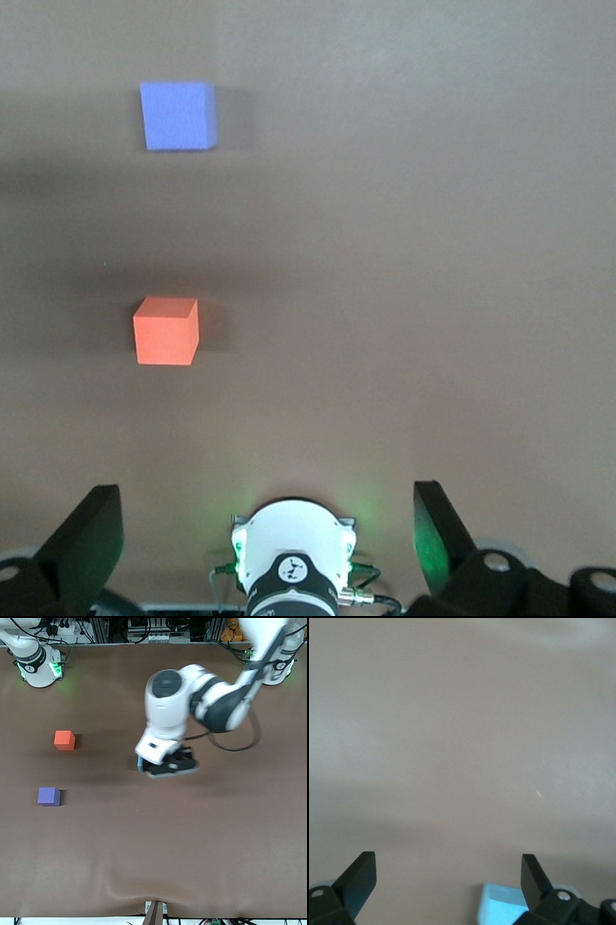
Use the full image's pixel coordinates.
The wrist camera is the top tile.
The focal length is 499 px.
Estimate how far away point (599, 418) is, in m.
0.67
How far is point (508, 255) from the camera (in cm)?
57.8
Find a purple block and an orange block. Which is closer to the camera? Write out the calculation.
Purple block: at (176, 115), depth: about 46.8 cm
Orange block: at (167, 330), depth: about 56.1 cm
Depths: 46.8 < 56.1
Answer: purple block
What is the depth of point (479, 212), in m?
0.56
